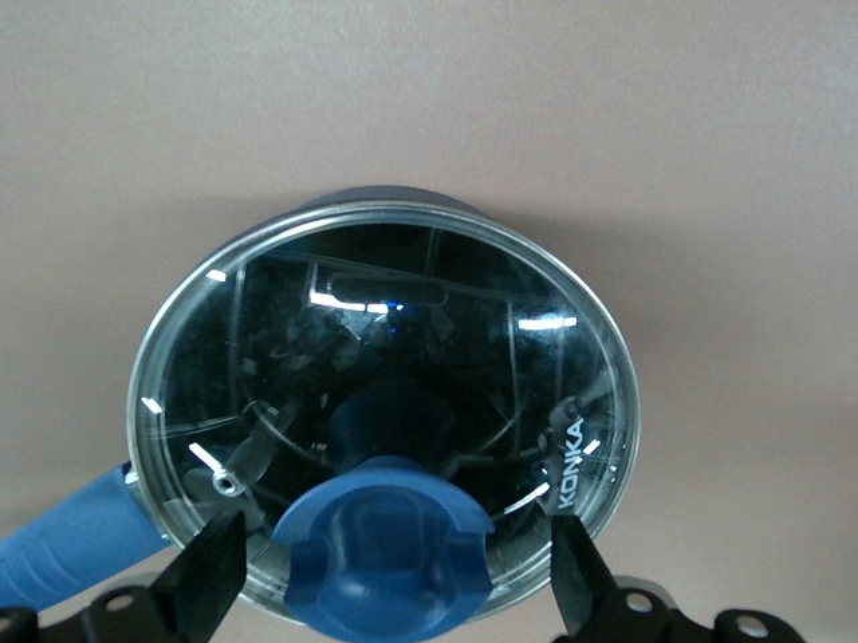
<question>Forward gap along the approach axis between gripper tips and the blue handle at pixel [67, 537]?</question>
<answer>2.2 cm.</answer>
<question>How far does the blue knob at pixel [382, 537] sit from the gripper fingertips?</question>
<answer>2.6 cm.</answer>
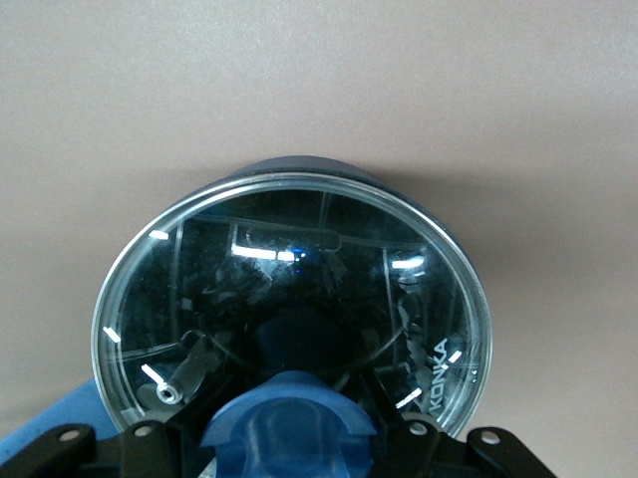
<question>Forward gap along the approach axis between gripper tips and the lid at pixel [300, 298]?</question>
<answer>2.7 cm.</answer>
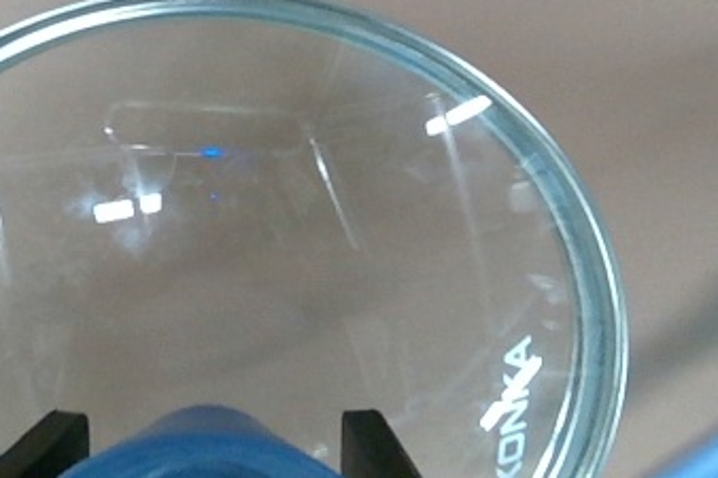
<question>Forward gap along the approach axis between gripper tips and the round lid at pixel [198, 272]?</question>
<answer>12.4 cm.</answer>
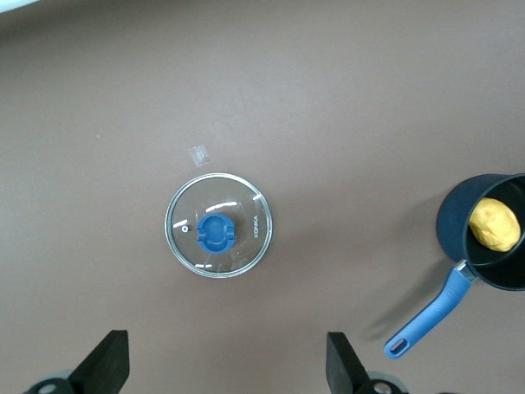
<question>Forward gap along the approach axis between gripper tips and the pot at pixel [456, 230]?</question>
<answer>32.6 cm.</answer>
